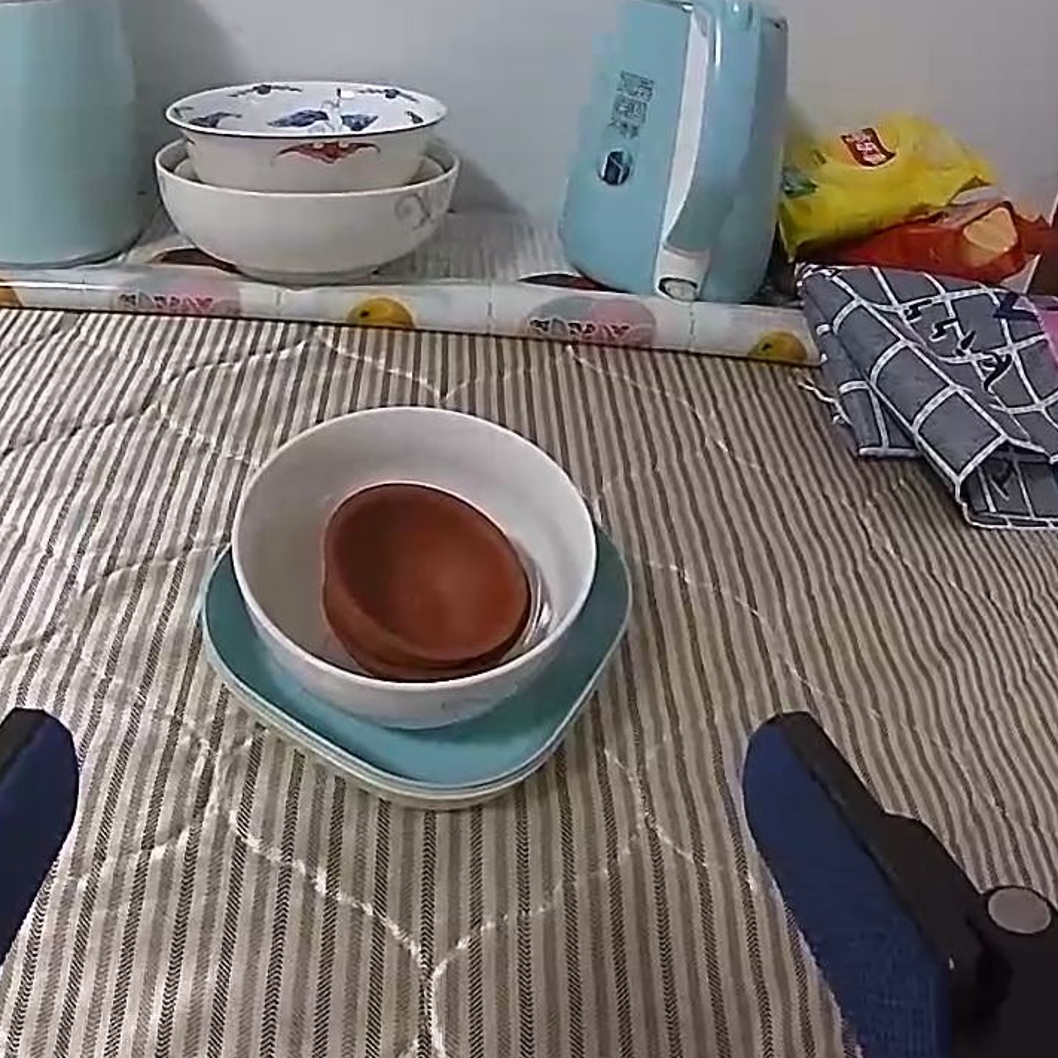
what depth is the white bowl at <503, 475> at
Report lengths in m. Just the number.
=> 0.341
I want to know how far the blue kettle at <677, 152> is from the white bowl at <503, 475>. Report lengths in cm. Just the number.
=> 29.2
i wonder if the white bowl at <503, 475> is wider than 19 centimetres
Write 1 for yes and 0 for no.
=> 0
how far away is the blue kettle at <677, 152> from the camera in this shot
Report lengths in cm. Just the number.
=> 51.7
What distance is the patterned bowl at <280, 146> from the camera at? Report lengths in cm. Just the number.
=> 49.4
